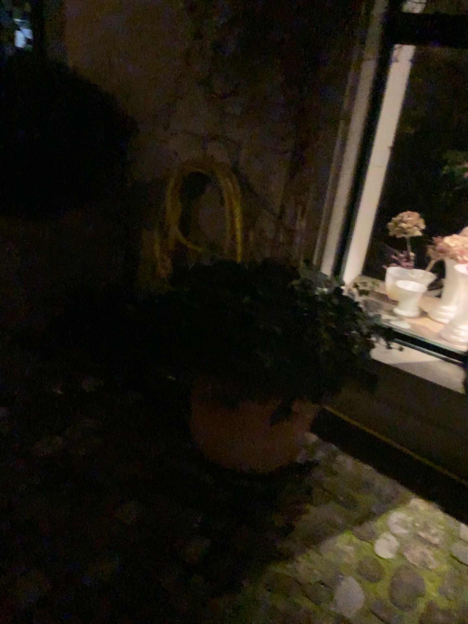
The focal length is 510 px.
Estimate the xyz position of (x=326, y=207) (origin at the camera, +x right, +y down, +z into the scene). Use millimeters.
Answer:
(362, -380, 1989)

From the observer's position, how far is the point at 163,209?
7.91 ft

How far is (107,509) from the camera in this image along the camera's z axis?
1581 mm

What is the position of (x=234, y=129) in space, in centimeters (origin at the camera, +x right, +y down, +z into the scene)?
(0, -68, 200)

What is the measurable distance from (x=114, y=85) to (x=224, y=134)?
0.76 meters

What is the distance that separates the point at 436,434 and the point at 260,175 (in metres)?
1.19

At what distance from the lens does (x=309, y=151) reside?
1.95 m

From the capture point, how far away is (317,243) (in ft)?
6.81

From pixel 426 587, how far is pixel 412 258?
1442 millimetres

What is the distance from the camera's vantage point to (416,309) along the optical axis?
95.0 inches

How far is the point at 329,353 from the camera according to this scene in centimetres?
154

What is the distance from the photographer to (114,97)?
2408 mm

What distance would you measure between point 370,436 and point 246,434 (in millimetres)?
648

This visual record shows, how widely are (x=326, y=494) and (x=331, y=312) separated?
0.63 m

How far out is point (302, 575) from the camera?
1.48 m

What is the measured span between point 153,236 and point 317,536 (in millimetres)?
1528

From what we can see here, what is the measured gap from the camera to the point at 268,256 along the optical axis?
212 cm

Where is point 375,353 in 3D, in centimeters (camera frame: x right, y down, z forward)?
(55, 19, 200)
